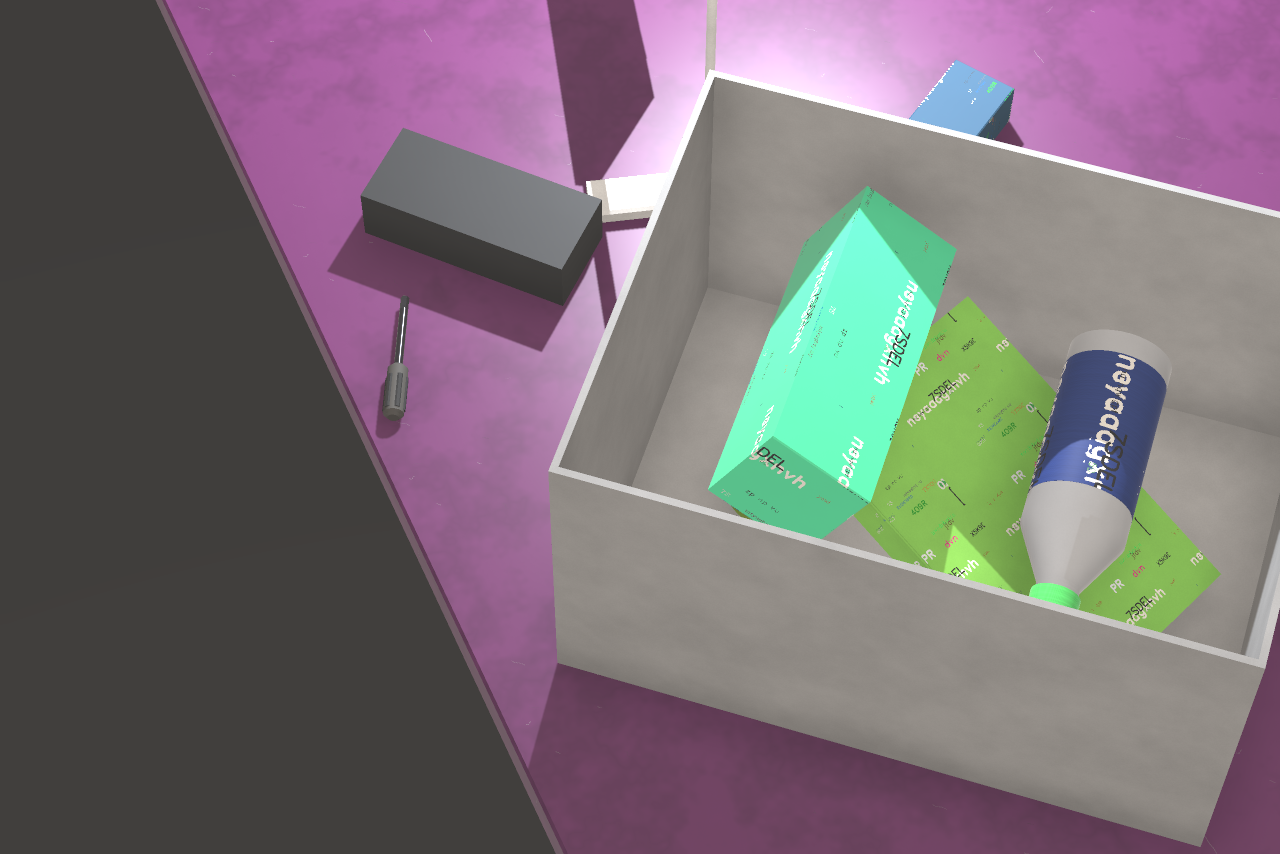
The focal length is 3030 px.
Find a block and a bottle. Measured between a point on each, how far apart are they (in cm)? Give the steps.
Block: pixel (482, 216), depth ≈ 198.3 cm
Bottle: pixel (1092, 461), depth ≈ 177.8 cm
Gap across the image ≈ 40.2 cm
Depth gap = 198.3 - 177.8 = 20.5 cm
Straight-line distance = sqrt(gap across the image^2 + depth gap^2) = sqrt(40.2^2 + 20.5^2) = 45.1 cm
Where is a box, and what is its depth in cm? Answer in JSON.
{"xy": [835, 370], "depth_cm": 173.1}
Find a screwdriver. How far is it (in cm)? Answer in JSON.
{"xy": [397, 372], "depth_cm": 194.9}
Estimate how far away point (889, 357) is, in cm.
175.9
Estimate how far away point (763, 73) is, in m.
2.102
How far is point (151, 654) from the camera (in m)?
2.653
